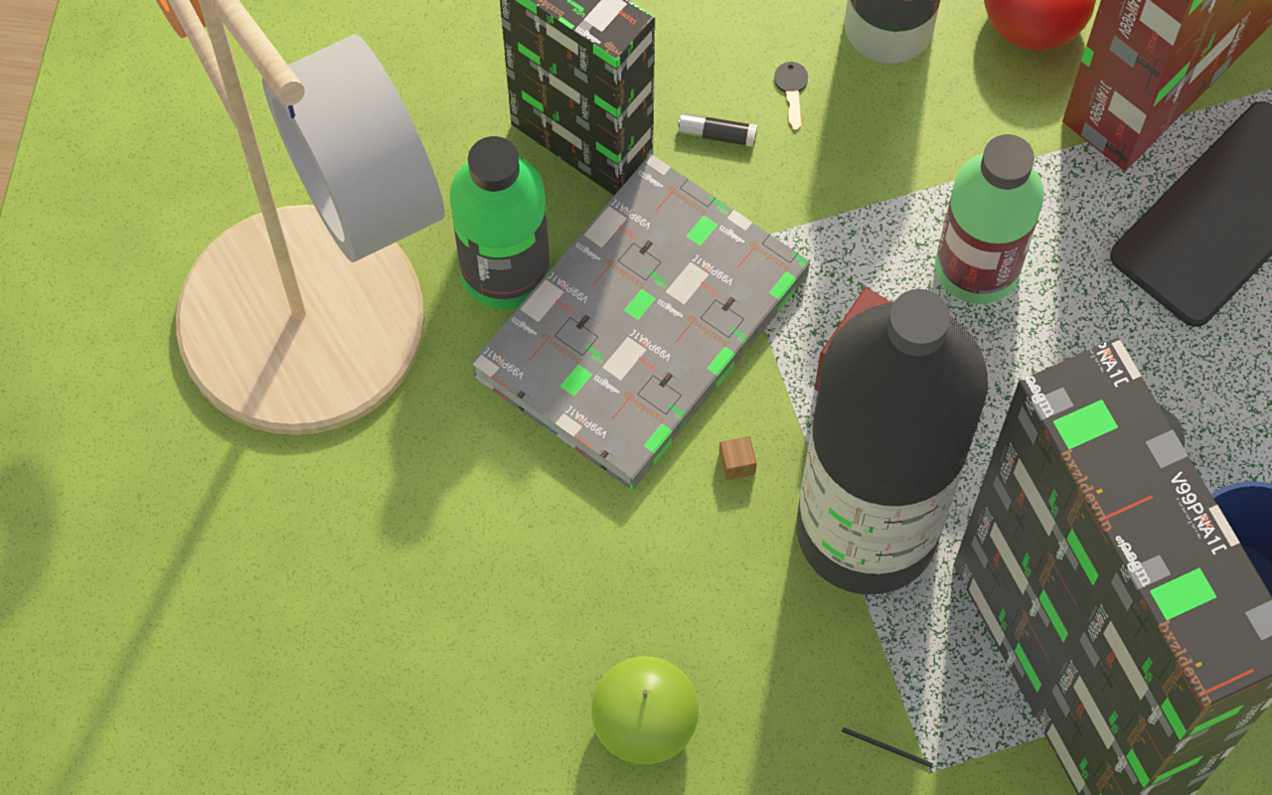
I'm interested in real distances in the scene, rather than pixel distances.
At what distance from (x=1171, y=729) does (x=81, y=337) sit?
2.395 feet

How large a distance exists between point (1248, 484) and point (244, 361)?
61.3cm

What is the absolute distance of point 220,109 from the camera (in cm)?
167.8

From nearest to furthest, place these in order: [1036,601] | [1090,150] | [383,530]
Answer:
[1036,601]
[383,530]
[1090,150]

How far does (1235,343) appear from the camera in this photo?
1614 mm

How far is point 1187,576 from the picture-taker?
4.101 feet

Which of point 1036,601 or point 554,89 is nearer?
point 1036,601

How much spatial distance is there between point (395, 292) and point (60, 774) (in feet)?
1.18

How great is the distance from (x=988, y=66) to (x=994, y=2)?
0.163ft

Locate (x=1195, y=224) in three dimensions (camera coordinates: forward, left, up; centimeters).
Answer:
(163.7, -35.8, 11.1)

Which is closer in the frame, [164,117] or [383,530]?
[383,530]

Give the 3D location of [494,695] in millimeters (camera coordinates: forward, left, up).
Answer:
(1526, 84, -177)

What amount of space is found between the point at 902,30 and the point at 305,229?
405 mm

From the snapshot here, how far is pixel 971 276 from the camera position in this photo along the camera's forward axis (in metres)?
1.59

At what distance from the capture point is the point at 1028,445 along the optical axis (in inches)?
51.94

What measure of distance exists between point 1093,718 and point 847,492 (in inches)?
7.24

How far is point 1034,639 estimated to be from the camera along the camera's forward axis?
1453 millimetres

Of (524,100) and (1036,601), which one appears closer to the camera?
(1036,601)

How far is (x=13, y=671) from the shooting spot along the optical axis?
5.023 ft

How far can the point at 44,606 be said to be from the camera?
1547mm

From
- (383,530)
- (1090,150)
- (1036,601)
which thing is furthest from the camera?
(1090,150)

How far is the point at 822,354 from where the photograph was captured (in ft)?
5.08

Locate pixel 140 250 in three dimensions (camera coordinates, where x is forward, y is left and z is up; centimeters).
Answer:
(163.8, 31.7, 9.4)
